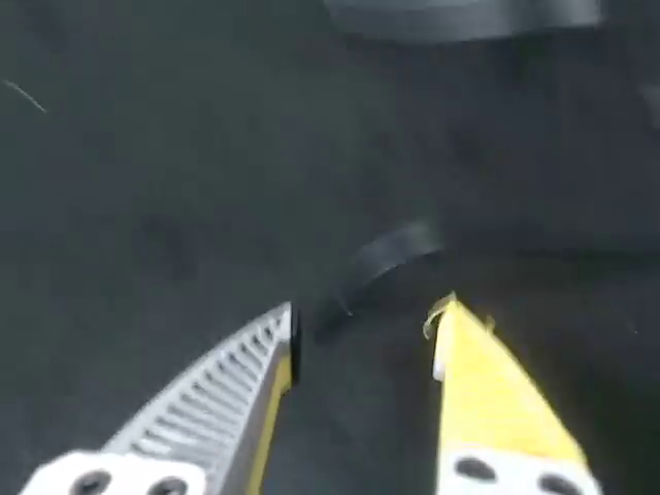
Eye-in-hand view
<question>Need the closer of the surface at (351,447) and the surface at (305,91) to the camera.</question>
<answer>the surface at (351,447)</answer>
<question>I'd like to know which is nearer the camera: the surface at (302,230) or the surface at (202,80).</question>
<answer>the surface at (302,230)</answer>
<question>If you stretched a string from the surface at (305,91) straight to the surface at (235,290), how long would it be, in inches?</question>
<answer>~3.7 inches</answer>
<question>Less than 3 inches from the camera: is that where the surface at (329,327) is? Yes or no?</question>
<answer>no</answer>
